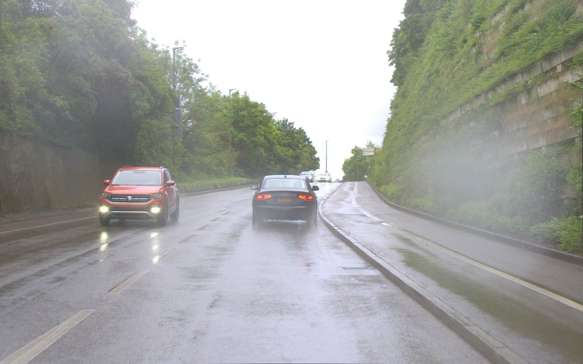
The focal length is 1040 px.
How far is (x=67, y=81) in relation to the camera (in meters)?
34.7

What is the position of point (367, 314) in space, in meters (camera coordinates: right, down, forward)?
(0.85, 1.49, 11.45)

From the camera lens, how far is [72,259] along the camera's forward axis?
57.3 ft

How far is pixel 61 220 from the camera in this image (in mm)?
29961

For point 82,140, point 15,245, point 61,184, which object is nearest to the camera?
point 15,245

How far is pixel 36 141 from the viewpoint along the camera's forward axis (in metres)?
32.0

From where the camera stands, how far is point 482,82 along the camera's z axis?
110 feet

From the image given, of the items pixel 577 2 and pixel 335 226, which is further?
pixel 335 226

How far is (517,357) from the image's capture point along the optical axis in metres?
8.07

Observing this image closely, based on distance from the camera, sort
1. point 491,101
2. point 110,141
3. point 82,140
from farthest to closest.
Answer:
1. point 110,141
2. point 82,140
3. point 491,101

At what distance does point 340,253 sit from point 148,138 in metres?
27.2

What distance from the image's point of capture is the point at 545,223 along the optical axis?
61.5 feet

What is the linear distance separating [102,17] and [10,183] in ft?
27.0

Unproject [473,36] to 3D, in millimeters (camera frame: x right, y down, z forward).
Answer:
(7340, -5626, 41463)

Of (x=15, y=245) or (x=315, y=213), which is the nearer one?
(x=15, y=245)

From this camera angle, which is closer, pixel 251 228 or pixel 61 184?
pixel 251 228

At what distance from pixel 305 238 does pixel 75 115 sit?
10086 millimetres

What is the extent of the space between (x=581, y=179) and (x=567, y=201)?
8.35 feet

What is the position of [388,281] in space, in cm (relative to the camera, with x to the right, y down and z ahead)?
(141, 147, 1487)

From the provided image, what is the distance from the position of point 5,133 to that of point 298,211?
343 inches

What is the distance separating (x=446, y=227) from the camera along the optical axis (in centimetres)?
2573

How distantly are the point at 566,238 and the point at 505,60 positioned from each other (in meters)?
14.0

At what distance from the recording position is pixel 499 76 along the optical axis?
2812 centimetres
